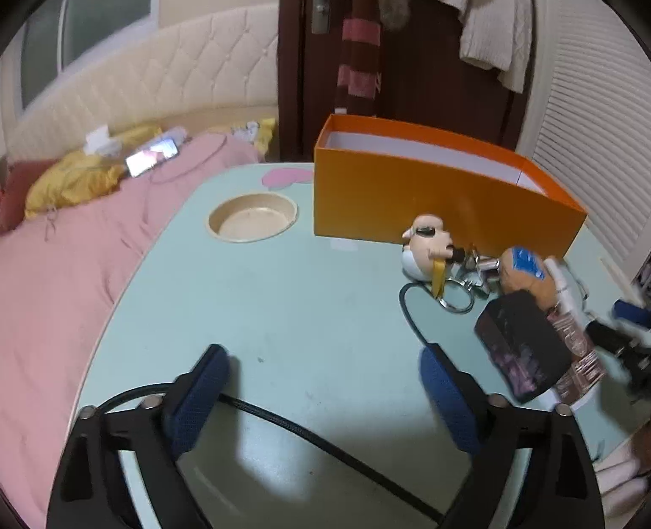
camera depth of pixel <325, 293> ... 15.1 centimeters.
estimated depth of pixel <489, 426> ... 5.6 centimeters.
measured depth of pixel <267, 139> ... 66.8 centimeters.
pixel <264, 159> range from camera ... 61.4 centimeters.
depth of pixel <373, 308> ... 14.4 centimeters.
range pixel <264, 159> to pixel <267, 177> ... 40.0 centimeters.
